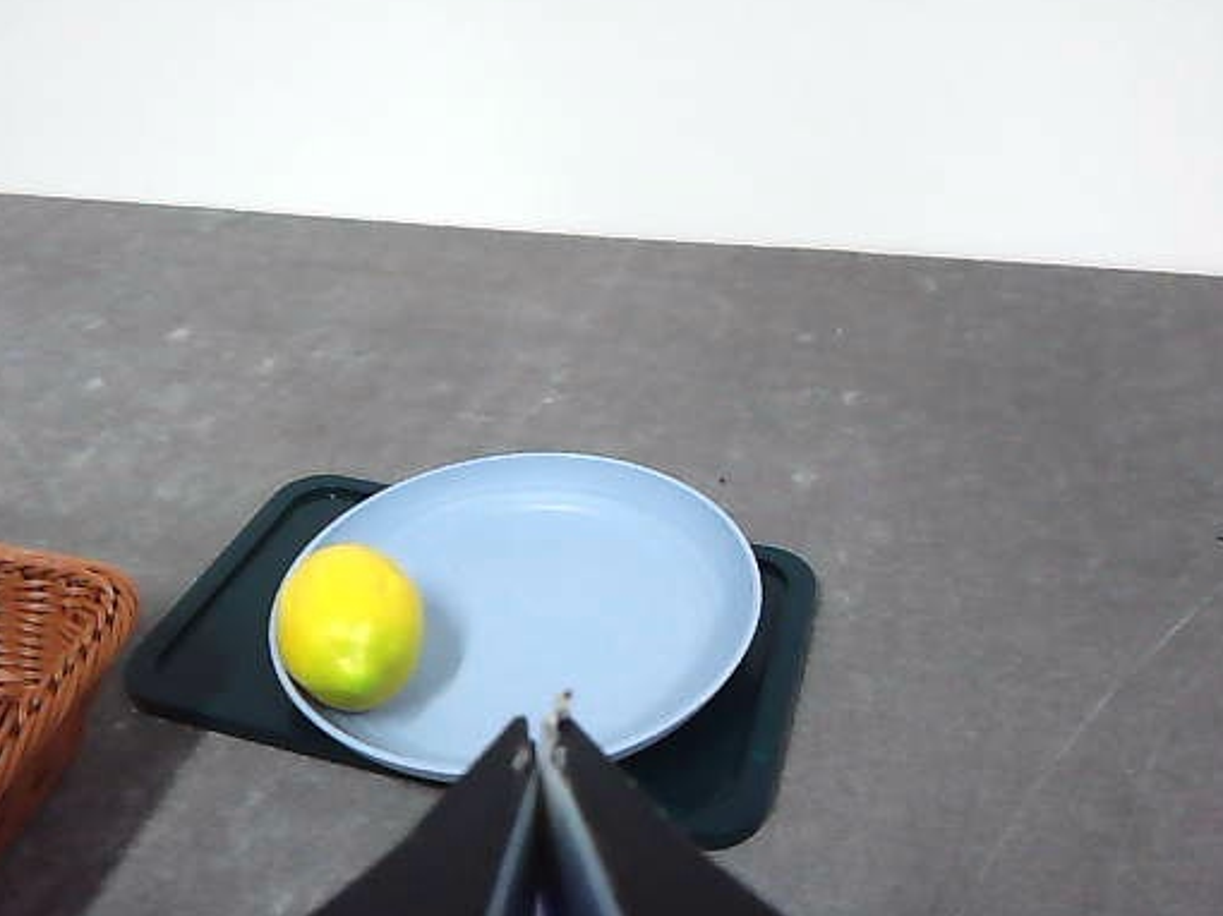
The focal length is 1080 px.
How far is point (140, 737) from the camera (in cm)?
43.1
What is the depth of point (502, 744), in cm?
12.0
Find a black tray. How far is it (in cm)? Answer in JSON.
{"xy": [200, 670], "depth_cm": 45.2}
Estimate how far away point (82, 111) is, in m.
0.85
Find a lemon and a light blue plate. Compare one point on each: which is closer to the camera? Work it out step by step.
Lemon: pixel (348, 610), depth ~ 39.6 cm
Light blue plate: pixel (583, 576), depth ~ 47.5 cm
Comparison: 39.6 < 47.5
Answer: lemon
